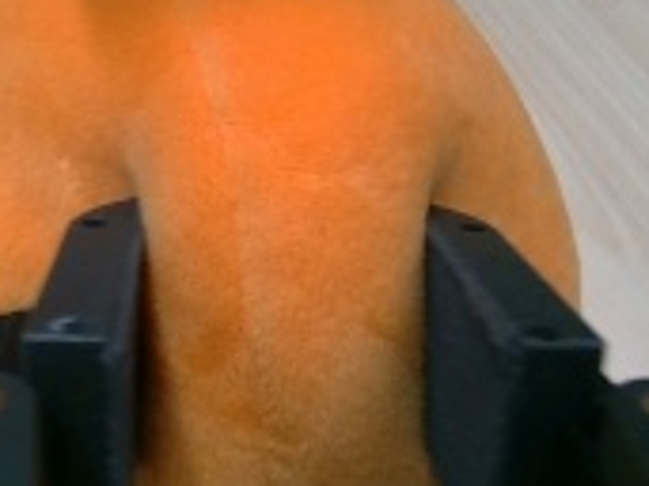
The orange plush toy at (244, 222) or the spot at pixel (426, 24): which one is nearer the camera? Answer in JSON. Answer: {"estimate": "orange plush toy at (244, 222)"}
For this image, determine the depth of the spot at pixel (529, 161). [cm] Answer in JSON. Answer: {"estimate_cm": 12.9}
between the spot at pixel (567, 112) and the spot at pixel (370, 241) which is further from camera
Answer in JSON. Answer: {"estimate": "spot at pixel (567, 112)"}
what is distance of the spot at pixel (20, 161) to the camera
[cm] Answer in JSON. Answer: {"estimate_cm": 9.3}
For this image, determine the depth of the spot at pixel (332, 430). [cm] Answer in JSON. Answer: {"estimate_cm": 8.2}
